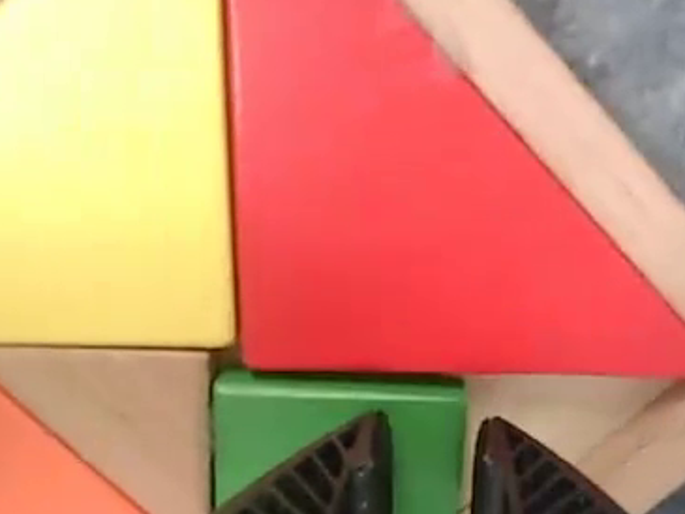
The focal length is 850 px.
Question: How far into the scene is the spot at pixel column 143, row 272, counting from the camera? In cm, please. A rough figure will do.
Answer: 12

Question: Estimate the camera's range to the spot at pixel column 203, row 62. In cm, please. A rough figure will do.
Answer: 11

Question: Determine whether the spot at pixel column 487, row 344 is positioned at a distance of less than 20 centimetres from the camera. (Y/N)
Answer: Y

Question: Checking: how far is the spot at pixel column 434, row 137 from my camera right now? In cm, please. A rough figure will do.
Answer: 11

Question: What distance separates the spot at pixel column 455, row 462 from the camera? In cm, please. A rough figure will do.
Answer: 12

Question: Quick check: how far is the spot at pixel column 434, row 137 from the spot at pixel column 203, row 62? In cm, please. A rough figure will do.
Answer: 3

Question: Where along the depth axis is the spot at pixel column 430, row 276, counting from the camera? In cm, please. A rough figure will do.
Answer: 12

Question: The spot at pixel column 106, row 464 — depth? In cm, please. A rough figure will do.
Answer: 13

